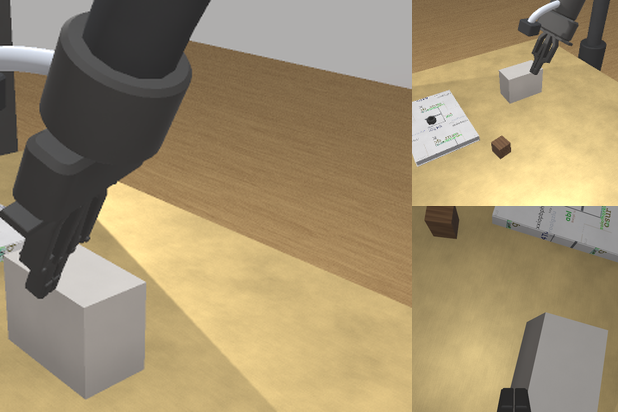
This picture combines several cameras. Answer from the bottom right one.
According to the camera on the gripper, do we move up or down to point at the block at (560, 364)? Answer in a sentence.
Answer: Nudge it up.
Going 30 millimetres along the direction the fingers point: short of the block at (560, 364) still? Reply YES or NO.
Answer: NO
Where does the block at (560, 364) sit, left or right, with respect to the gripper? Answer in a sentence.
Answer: That's right.
